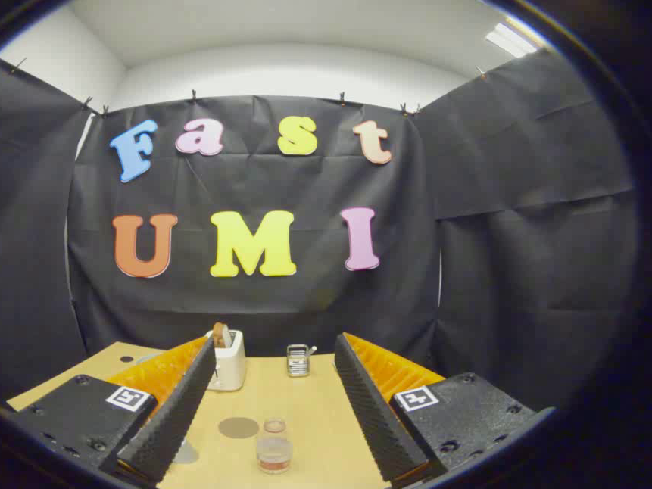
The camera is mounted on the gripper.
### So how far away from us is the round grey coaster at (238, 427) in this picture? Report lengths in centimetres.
Looks like 40.2 centimetres.

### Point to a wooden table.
(314, 424)

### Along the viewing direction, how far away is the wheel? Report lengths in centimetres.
There isn't a wheel in this view.

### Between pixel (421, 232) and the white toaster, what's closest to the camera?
The white toaster sits closer.

